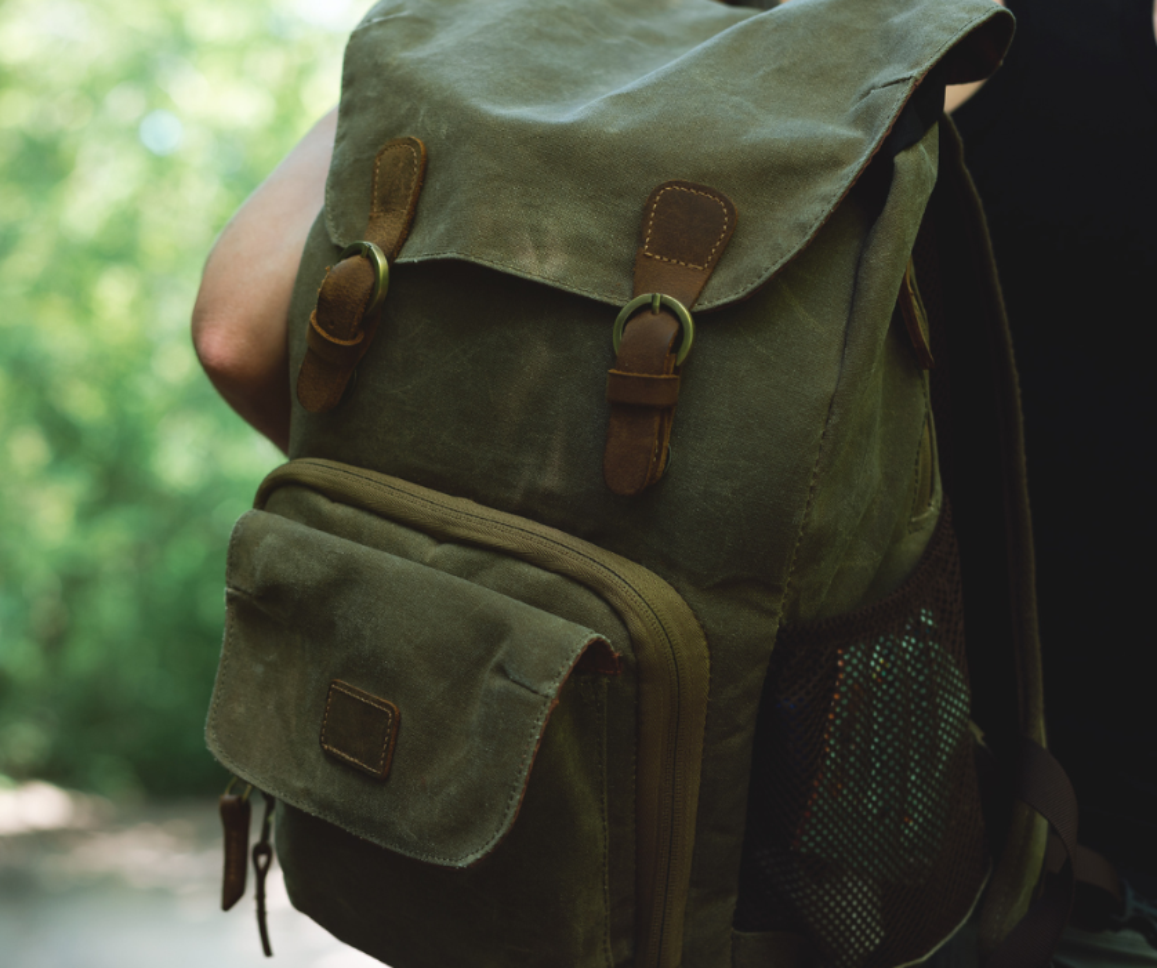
- Can the hand, opened 10 inches, get around the backpack flap at (384, 691)? Answer yes or no.
- Yes
- Looking at the picture, what's the actual width of the brass ring buckle at (655, 308) in inches?
- 1.5 inches
- Depth reading at the padded shoulder strap at (983, 546) in inches?
- 36.5 inches
- How broad is the mesh side pocket at (869, 778) in inches?
- 4.7 inches
- How far does the camera sit from the backpack flap at (384, 691) in inches?
- 30.2 inches
- I'd like the real length of the mesh side pocket at (869, 778), please. Report lengths in inches.
- 9.6 inches
- Roughly how long would you say the padded shoulder strap at (983, 546) is in inches?
- 19.1 inches
